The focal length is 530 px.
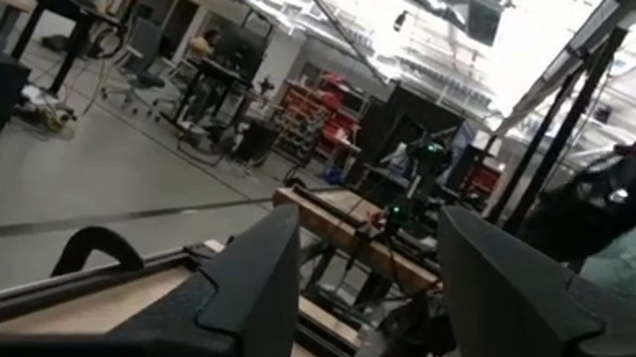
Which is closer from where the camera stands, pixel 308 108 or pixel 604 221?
pixel 604 221

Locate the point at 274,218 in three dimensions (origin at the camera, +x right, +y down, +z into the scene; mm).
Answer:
(-8, 7, 99)

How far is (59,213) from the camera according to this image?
292.6cm

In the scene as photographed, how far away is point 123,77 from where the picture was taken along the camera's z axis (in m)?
5.524

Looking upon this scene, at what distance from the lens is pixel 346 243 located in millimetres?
1890

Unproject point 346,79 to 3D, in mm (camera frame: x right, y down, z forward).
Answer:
(306, -1063, 5620)

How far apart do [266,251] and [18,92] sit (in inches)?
154.17

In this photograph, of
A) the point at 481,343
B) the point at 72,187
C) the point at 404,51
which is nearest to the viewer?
the point at 481,343

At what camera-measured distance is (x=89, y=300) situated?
2.114 ft

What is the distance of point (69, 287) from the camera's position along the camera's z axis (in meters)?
0.624

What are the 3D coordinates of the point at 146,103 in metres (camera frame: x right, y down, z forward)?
(-1.813, -0.794, 5.607)

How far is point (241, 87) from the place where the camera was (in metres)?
5.538

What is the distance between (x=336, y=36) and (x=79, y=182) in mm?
3127

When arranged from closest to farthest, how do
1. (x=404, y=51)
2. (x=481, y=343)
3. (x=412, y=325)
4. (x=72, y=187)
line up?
(x=481, y=343) < (x=412, y=325) < (x=72, y=187) < (x=404, y=51)

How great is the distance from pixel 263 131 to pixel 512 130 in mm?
2495

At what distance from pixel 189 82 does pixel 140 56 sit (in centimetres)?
56.8

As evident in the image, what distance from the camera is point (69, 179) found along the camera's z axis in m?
3.423

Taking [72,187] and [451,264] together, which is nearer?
[451,264]

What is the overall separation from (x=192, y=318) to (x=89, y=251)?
0.723 metres

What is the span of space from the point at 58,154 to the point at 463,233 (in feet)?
13.375

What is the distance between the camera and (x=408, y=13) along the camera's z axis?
532.0 cm

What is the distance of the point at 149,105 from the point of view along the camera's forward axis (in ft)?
18.392

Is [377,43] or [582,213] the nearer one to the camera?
[582,213]
